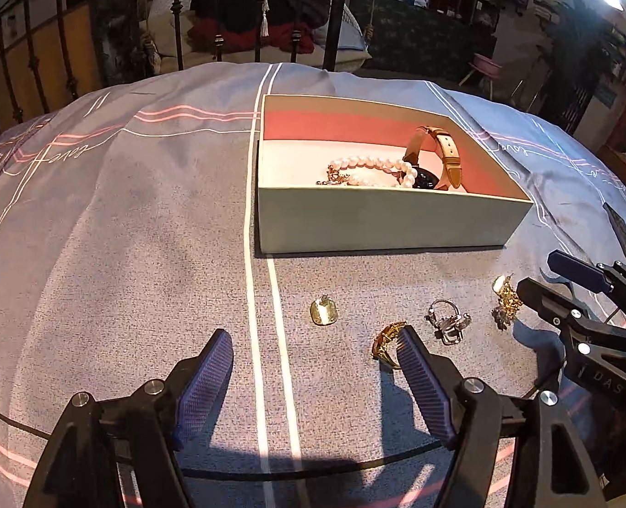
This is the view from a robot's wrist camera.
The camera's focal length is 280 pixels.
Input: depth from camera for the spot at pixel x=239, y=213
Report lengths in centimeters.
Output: around 18 cm
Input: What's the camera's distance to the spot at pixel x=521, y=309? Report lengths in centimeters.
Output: around 16 cm
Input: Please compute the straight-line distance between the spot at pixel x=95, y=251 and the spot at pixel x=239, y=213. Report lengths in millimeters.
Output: around 106 mm
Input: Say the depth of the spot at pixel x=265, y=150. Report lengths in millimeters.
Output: around 244 mm
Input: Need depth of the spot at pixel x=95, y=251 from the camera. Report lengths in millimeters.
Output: around 148 mm
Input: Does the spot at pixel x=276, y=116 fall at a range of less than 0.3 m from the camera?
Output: yes
